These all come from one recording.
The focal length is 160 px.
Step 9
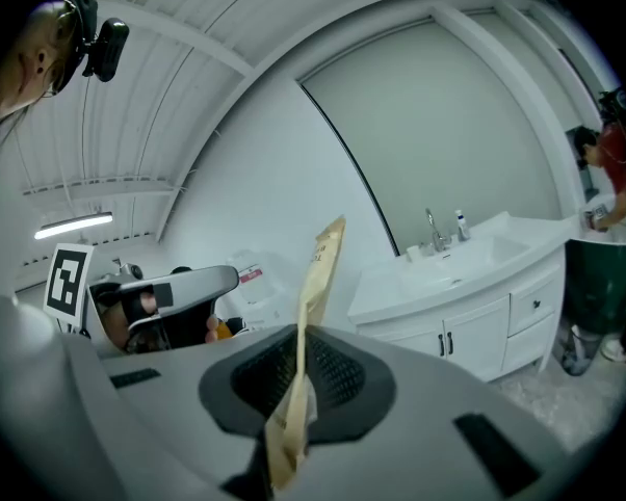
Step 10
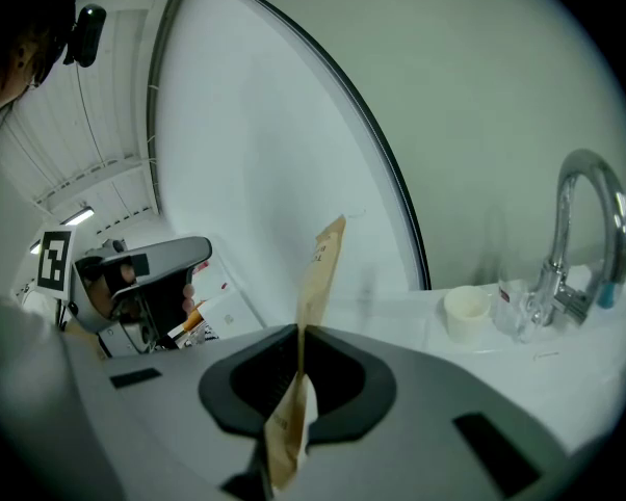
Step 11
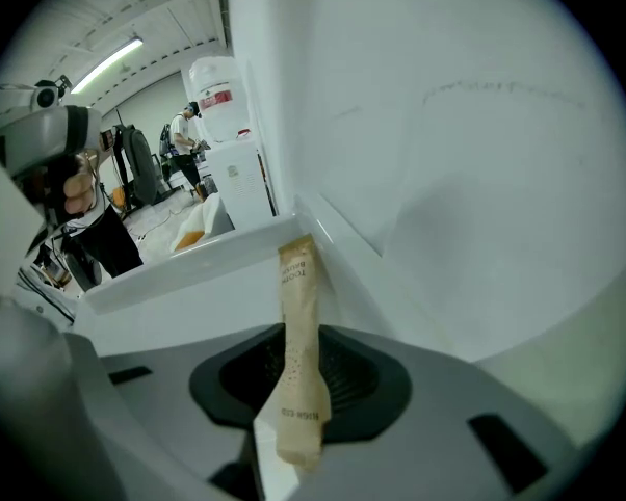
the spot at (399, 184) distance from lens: 82 mm
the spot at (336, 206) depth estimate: 171 mm
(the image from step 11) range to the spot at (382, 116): 71 mm
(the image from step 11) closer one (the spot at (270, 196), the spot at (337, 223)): the spot at (337, 223)
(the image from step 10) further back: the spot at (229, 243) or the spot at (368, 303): the spot at (229, 243)
